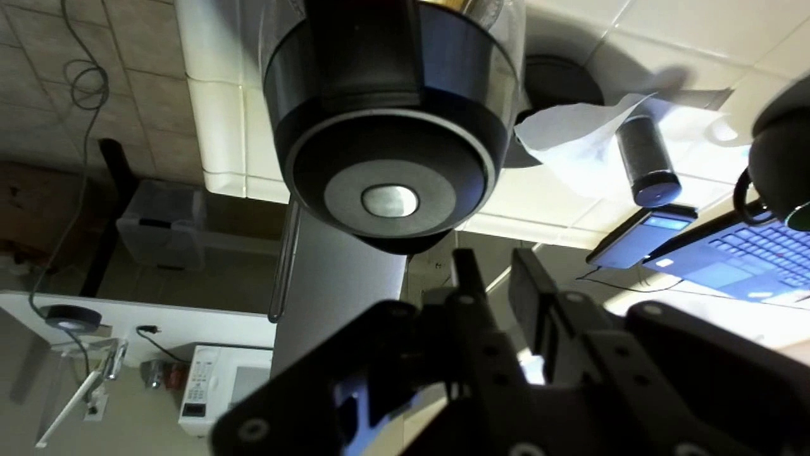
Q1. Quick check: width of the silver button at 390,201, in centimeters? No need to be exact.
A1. About 3 centimeters.

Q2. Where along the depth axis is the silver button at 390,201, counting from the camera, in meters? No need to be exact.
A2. About 0.22 meters.

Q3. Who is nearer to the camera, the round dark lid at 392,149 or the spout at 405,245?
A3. The round dark lid.

